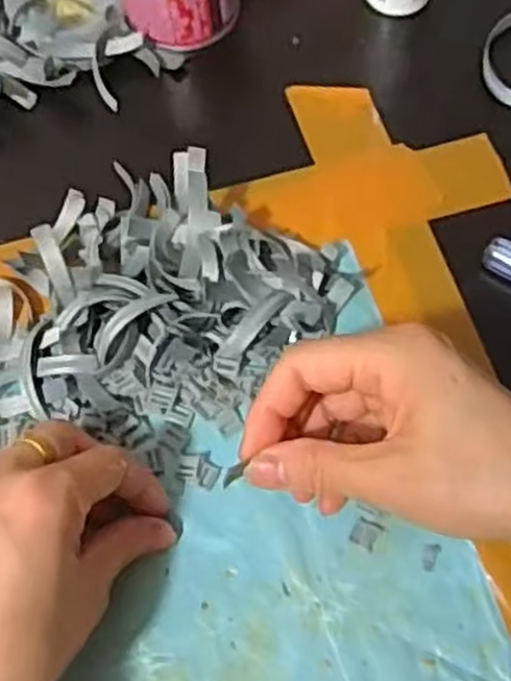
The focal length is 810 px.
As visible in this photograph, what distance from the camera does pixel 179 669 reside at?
0.33m

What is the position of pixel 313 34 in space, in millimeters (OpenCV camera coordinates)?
(35, -178, 512)

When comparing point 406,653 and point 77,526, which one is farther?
point 406,653

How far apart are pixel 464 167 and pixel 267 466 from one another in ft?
0.71

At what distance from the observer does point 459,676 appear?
12.63 inches

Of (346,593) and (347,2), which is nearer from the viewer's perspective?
(346,593)

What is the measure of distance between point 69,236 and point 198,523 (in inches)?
6.53

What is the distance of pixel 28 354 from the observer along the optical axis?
0.38 metres

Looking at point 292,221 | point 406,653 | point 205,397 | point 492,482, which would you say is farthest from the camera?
point 292,221

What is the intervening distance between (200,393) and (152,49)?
0.687 ft

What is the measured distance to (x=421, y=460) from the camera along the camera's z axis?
0.28 metres

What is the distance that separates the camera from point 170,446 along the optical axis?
375 mm

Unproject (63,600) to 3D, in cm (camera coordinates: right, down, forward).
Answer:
(-7.0, 9.4, 28.2)

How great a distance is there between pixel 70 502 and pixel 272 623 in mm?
109

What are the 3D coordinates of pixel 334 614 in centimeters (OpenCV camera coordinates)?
(3.4, 11.9, 33.5)

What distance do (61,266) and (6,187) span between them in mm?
88

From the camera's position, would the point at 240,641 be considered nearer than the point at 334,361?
No

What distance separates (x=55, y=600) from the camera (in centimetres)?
27.8

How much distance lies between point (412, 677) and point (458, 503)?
100 millimetres

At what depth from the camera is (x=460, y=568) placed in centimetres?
34.2

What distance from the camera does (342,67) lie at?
20.31 inches

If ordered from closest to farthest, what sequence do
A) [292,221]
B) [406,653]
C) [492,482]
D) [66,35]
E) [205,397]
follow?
[492,482]
[406,653]
[205,397]
[292,221]
[66,35]

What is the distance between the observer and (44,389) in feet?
1.25
